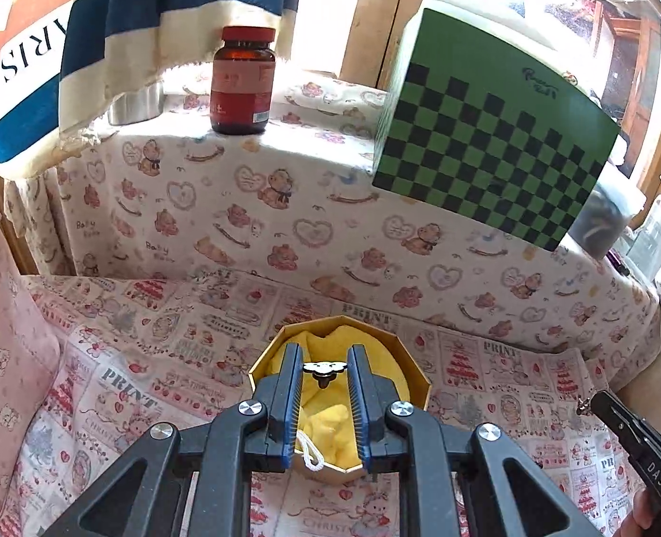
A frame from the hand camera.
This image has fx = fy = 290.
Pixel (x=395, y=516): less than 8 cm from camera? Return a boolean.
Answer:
false
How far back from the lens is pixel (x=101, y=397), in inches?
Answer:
That's 6.3 in.
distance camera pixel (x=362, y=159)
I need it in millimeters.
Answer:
Around 234 mm.
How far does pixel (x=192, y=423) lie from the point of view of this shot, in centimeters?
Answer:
I'd say 17.3 cm.
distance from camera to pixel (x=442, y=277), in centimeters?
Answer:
It's roughly 27.2 cm from the lens.
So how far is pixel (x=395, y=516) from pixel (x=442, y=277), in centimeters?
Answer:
Just about 21.6 cm.
